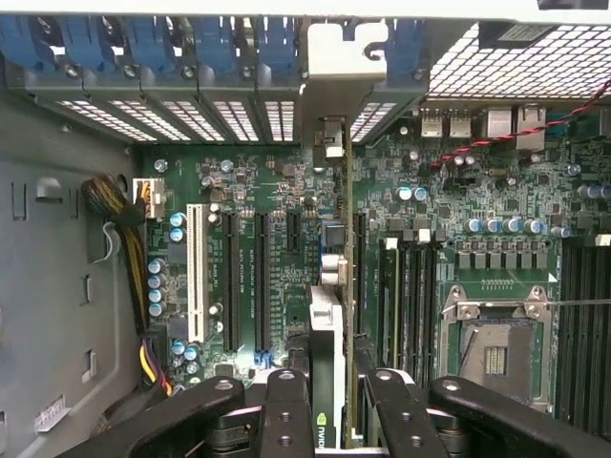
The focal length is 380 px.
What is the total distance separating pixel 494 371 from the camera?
252 mm

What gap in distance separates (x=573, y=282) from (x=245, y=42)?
25.6cm

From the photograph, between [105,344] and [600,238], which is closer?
[105,344]

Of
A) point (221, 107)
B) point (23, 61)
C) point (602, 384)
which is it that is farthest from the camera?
point (602, 384)

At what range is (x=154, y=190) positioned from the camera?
21.8 cm

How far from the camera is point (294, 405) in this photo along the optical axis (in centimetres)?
9.0

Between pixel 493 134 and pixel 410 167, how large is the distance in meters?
0.051

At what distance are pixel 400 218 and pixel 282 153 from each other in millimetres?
88

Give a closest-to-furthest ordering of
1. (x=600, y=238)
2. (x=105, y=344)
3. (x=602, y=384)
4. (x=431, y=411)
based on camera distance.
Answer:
(x=431, y=411) < (x=105, y=344) < (x=600, y=238) < (x=602, y=384)

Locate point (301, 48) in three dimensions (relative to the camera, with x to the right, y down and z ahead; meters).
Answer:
(-0.001, -0.061, 0.124)

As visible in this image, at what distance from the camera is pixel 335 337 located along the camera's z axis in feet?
0.417

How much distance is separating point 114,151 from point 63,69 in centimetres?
8.7

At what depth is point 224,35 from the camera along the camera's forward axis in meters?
0.117

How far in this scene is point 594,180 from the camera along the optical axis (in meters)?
0.249

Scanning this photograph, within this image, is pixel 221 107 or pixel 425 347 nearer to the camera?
pixel 221 107

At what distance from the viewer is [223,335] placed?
24.3cm

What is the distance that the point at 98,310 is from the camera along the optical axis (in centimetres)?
19.7

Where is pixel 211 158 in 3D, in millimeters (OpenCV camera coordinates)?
(-59, -48, 240)

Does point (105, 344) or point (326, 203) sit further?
point (326, 203)

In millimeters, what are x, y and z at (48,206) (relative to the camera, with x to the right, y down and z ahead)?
(-107, -11, 155)

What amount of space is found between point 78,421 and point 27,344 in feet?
0.186

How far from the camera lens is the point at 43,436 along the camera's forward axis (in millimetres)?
152

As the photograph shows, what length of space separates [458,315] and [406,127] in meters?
0.127
